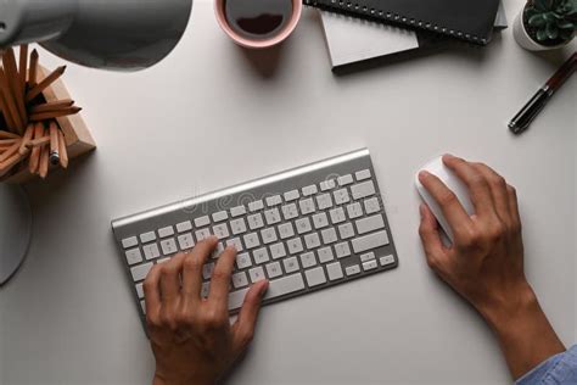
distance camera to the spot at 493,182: 93.9 cm
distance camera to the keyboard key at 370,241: 94.4 cm
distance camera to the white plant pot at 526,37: 93.2 cm
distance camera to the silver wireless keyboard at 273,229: 93.7 cm
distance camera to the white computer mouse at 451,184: 94.8 cm
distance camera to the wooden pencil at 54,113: 83.6 cm
